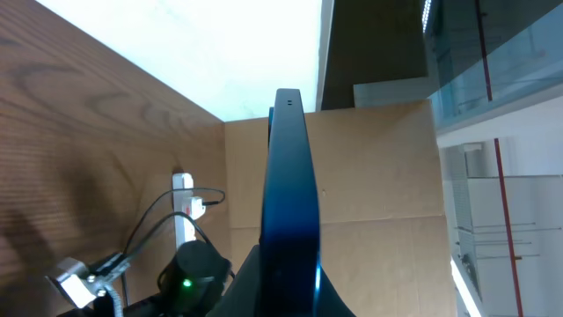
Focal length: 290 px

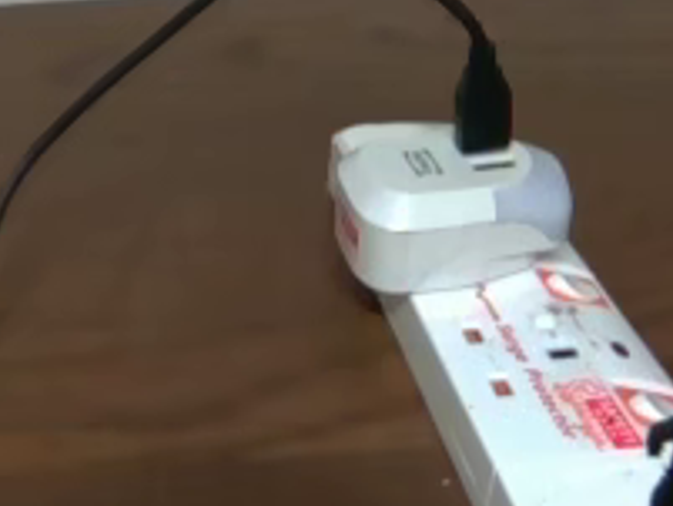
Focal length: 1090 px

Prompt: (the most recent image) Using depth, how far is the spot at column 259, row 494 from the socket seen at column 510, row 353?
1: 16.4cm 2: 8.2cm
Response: 2

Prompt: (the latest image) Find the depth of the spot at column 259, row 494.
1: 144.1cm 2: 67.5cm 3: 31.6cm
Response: 3

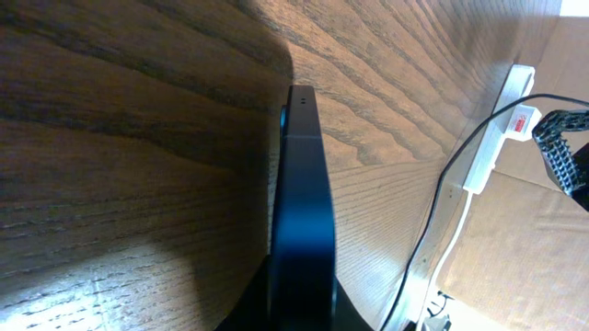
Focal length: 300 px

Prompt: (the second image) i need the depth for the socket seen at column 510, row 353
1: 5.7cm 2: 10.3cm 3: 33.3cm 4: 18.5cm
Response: 3

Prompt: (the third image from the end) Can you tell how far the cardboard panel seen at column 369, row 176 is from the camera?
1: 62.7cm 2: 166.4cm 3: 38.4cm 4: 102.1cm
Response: 4

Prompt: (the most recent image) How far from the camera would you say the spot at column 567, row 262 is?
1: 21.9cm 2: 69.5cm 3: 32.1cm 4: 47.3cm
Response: 2

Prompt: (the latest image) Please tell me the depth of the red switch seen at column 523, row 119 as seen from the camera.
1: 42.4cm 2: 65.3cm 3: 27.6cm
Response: 1

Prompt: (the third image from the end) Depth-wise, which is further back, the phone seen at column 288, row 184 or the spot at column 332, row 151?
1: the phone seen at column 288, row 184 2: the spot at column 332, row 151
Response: 2

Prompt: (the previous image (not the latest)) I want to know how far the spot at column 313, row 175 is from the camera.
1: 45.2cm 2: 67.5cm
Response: 1

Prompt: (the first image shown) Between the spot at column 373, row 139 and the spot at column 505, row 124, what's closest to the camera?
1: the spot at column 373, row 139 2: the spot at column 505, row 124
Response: 1

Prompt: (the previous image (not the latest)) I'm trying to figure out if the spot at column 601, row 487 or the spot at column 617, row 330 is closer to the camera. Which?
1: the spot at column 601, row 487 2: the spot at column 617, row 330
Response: 1

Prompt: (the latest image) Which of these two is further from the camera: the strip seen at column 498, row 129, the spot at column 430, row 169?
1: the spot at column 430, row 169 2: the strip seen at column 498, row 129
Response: 2

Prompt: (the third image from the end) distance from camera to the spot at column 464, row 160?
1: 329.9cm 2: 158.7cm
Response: 1

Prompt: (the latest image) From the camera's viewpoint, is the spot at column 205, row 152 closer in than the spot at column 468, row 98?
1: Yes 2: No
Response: 1

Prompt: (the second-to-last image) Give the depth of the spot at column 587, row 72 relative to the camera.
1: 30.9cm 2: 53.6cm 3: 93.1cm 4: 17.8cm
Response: 2

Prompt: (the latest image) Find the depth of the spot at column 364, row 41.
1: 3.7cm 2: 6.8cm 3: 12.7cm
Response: 3

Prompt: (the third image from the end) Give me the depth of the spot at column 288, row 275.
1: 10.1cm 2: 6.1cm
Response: 2

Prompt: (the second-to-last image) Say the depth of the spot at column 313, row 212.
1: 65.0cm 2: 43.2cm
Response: 2

